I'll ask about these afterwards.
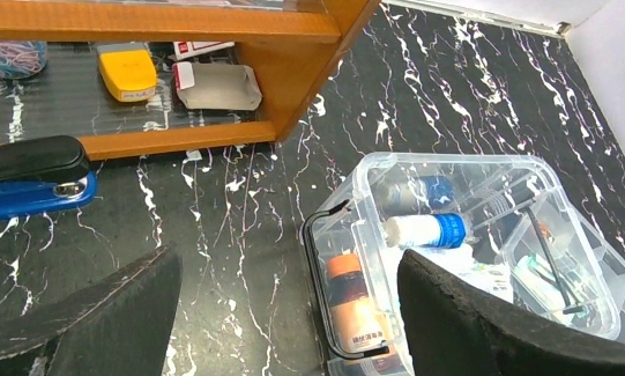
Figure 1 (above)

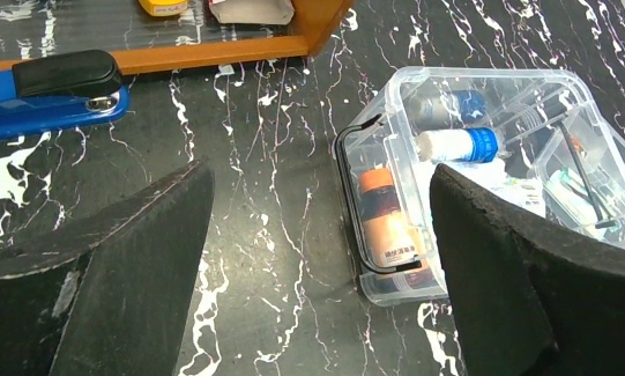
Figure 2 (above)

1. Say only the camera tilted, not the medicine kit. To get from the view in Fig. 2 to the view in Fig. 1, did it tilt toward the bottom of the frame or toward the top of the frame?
toward the top of the frame
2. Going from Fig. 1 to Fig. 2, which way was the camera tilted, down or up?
down
